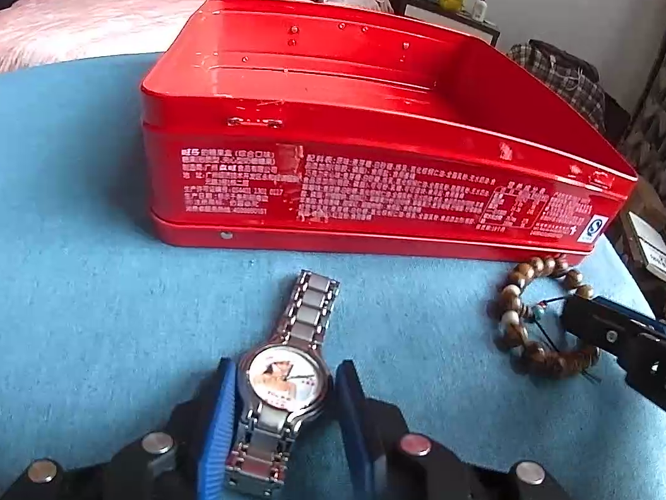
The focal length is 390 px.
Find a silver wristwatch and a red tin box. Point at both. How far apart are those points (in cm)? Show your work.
Silver wristwatch: pixel (283, 382), depth ≈ 11.2 cm
Red tin box: pixel (297, 125), depth ≈ 11.9 cm
Gap across the image ≈ 8.0 cm
Depth gap = 11.9 - 11.2 = 0.7 cm
Straight-line distance = √(gap across the image² + depth gap²) = √(8.0² + 0.7²) = 8.0 cm
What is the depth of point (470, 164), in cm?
13.2
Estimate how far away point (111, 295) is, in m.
0.137
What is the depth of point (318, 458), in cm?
10.9
